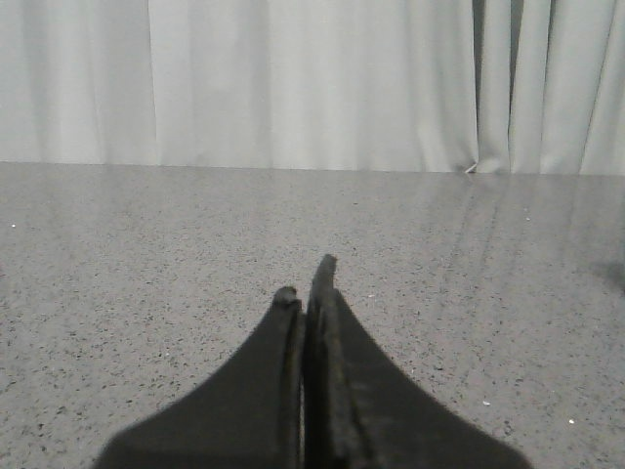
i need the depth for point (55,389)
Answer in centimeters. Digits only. 27.2
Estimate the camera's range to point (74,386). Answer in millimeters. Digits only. 274
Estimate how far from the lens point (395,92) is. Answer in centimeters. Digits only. 75.6
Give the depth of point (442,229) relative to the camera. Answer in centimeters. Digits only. 54.2
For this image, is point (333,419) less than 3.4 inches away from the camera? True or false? true
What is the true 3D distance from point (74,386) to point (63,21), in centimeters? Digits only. 61.5
